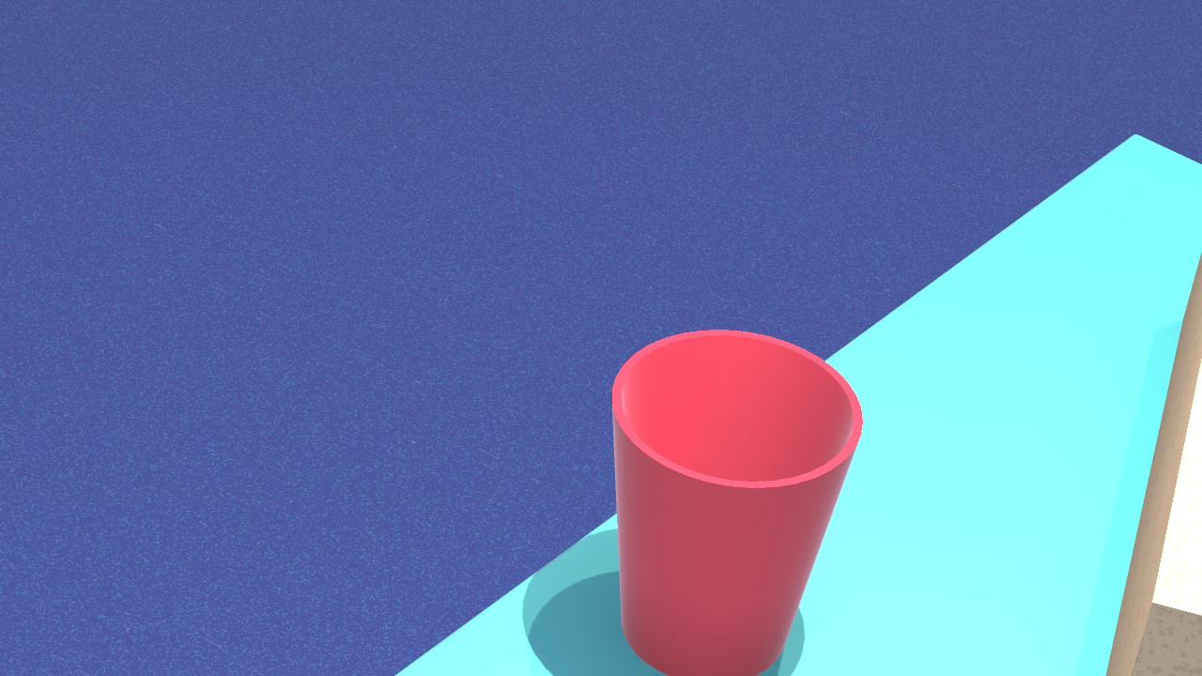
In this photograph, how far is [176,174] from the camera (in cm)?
274.6

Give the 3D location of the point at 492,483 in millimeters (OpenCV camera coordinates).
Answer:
(-97, 130, 2399)

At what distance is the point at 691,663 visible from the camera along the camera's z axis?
0.880m

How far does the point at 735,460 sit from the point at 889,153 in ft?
6.654

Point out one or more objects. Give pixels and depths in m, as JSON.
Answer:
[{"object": "cup", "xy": [714, 534], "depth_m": 0.835}]

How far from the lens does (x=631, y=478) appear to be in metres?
0.844

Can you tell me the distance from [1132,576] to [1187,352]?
0.265ft

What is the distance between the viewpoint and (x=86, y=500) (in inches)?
91.76

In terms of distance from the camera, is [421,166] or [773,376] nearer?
[773,376]

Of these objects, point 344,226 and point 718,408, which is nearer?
point 718,408

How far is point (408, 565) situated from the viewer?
2301 millimetres

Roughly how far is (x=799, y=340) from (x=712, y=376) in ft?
5.681

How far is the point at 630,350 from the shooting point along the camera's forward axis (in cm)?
257.5

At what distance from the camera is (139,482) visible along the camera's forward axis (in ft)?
7.732

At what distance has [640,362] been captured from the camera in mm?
867

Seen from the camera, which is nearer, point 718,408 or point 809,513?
point 809,513

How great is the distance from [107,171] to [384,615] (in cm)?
71.3

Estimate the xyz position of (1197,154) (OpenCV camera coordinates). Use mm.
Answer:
(661, -203, 2955)
